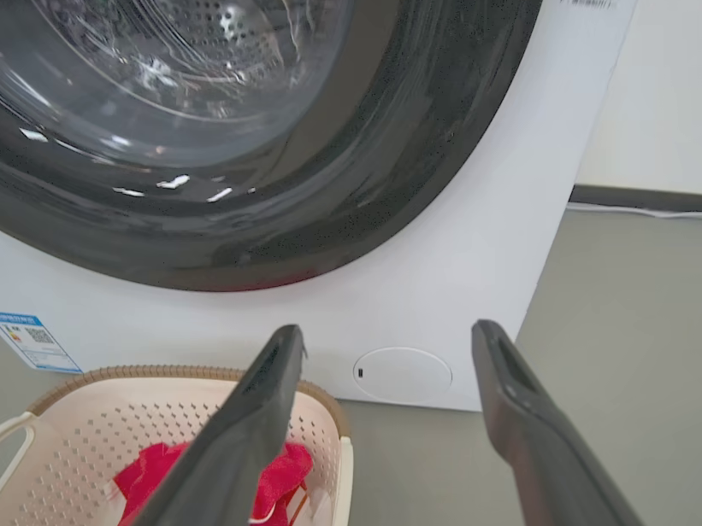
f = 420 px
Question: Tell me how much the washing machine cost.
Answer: Can't tell from the photo.

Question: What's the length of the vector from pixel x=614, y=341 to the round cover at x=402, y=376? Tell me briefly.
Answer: Roughly 0.348 m.

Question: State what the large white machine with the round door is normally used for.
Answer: It is normally used for doing laundry.

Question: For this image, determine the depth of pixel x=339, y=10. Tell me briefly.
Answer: Pixel x=339, y=10 sits about 0.275 m away.

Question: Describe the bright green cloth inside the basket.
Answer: The cloth in the basket is red, not green.

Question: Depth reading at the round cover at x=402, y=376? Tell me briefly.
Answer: Looks like 0.488 m.

